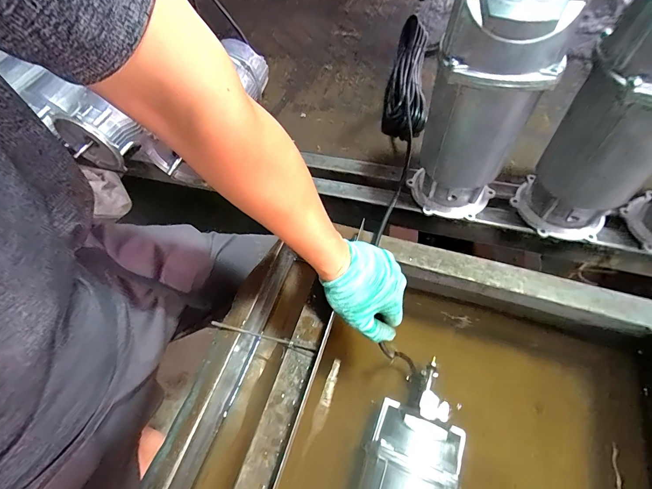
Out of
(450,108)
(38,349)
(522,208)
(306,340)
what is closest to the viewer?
(38,349)

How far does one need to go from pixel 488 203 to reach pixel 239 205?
41.8cm

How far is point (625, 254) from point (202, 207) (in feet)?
3.965

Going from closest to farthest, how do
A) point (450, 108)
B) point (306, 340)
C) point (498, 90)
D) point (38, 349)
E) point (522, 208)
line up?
point (38, 349) < point (498, 90) < point (450, 108) < point (306, 340) < point (522, 208)

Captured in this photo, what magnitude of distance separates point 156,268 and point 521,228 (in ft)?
1.848

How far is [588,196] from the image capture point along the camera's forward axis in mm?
421

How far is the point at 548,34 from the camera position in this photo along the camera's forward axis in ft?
1.004

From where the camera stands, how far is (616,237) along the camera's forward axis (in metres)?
0.488

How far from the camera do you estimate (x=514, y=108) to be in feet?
1.155

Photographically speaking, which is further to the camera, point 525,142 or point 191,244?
point 525,142

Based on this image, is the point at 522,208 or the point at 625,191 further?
the point at 522,208

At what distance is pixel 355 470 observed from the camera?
0.515 metres

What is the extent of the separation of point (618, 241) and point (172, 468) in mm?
675

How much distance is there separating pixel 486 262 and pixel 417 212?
132 mm

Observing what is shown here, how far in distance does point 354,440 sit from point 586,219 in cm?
49.4

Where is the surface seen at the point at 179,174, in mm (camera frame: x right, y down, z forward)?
(-279, -133, 620)

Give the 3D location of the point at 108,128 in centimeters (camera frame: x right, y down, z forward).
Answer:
(-40.9, -21.7, 61.2)

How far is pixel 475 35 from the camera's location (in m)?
0.340

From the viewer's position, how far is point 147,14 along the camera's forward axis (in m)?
0.184

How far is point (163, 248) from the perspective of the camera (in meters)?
0.513

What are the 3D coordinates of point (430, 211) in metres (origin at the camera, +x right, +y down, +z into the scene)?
(0.171, -0.055, 0.534)

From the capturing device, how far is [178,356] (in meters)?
1.257

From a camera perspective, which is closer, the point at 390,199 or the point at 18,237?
the point at 18,237
